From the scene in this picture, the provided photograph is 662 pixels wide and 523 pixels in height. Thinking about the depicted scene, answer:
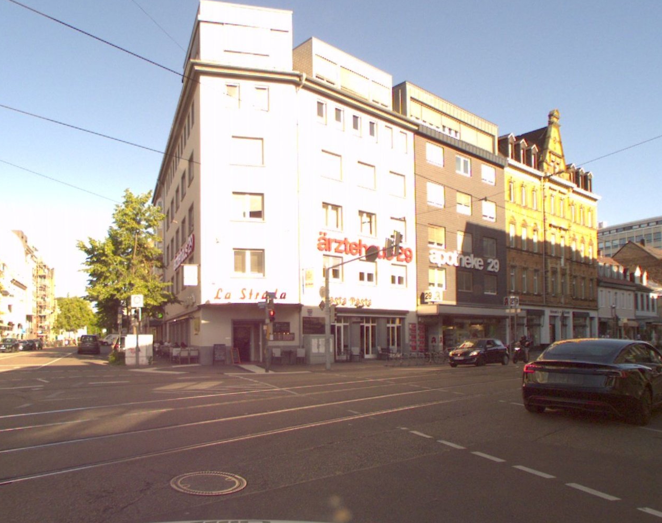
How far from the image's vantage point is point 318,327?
98.2ft

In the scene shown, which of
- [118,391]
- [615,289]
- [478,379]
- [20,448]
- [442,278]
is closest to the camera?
[20,448]

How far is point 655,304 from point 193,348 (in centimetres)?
7076

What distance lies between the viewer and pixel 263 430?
7.61 meters

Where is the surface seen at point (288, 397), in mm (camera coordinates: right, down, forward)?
(-1041, 3212, 11987)

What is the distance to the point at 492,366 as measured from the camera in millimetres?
29973

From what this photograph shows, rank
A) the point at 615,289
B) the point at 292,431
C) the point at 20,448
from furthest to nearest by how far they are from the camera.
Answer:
1. the point at 615,289
2. the point at 292,431
3. the point at 20,448

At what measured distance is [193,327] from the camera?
28813 millimetres

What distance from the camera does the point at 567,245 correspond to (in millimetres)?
57056

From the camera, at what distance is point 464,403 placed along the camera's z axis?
11.8 meters

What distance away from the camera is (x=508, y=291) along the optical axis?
47.6 meters

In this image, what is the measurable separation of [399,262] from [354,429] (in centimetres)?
2966

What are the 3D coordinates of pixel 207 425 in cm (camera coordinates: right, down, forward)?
(-204, 267, 799)

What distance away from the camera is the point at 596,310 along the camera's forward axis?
6187cm

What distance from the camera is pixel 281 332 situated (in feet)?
92.2

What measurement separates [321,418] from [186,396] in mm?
4432

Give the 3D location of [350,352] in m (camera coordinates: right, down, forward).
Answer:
(1.02, 5.55, 31.89)

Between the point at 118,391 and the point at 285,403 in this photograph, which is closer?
the point at 285,403

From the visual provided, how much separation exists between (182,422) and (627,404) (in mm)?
7139

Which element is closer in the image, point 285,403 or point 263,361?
point 285,403

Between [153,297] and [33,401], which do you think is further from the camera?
[153,297]

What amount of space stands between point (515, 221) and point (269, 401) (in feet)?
138

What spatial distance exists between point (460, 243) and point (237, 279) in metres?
20.9
